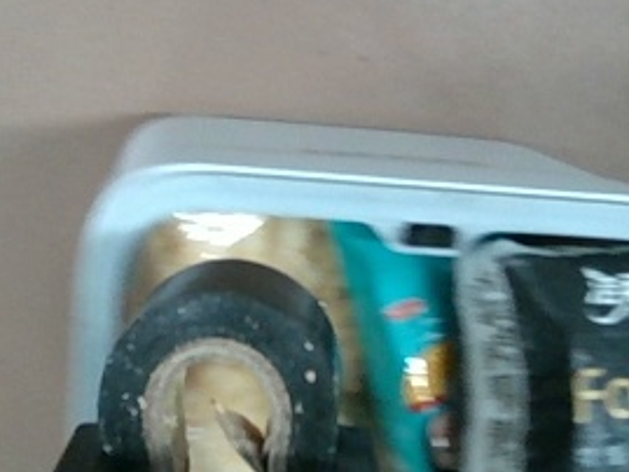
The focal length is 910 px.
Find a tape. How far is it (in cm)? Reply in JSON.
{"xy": [216, 386], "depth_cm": 15.4}
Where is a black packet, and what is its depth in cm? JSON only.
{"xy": [581, 330], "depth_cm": 19.0}
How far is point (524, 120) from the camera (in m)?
0.313
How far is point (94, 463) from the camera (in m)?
0.145
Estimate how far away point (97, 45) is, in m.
0.292
